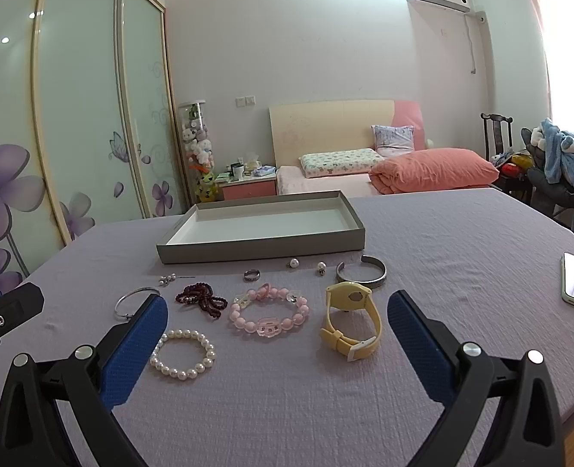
[request] If I'm looking through this camera, how far away is the surface at (x=287, y=376) in feet?
[reply] 0.7
[request] At what distance from the camera does the surface at (x=241, y=381) appear in feet?
[reply] 0.7
[request] What distance separates the surface at (x=158, y=132) from the camera in feet?
[reply] 6.0
